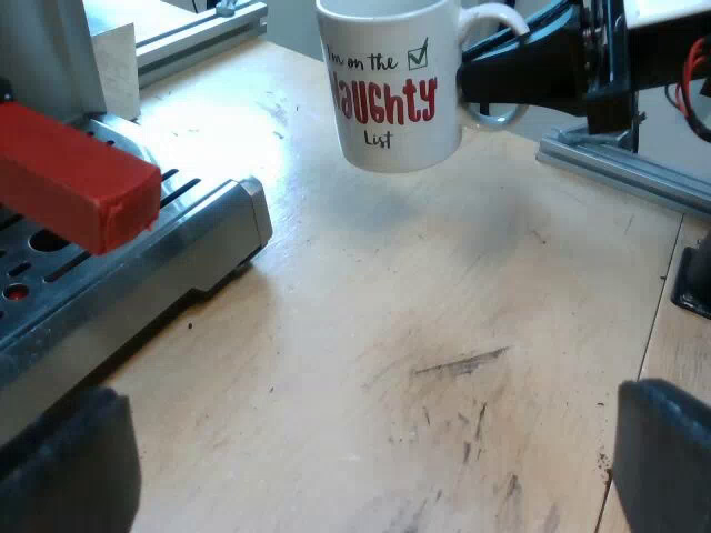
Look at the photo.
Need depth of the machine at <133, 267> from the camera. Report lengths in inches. 13.2
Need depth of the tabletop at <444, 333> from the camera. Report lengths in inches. 16.3
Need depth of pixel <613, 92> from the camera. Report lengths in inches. 11.8
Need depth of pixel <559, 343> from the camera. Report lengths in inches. 16.6
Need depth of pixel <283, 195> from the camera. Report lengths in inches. 19.8
